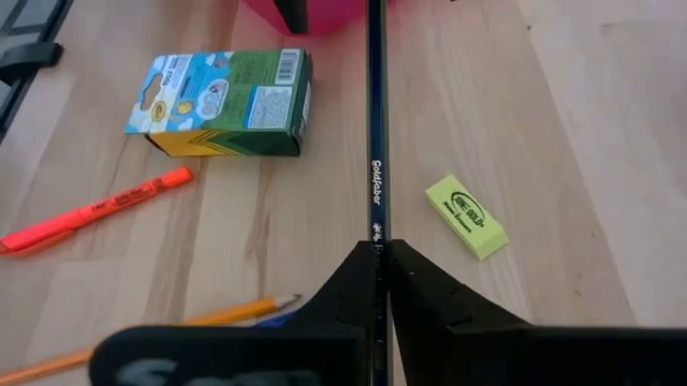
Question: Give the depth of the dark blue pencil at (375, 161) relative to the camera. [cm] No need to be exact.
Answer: 11 cm

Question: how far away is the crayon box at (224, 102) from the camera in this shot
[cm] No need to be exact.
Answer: 23 cm

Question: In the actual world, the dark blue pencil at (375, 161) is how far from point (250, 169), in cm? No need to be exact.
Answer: 14 cm

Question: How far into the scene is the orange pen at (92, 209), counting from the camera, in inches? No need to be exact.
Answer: 9 in

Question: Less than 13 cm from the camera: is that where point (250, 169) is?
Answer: No

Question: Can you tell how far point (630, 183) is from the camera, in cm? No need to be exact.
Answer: 20 cm

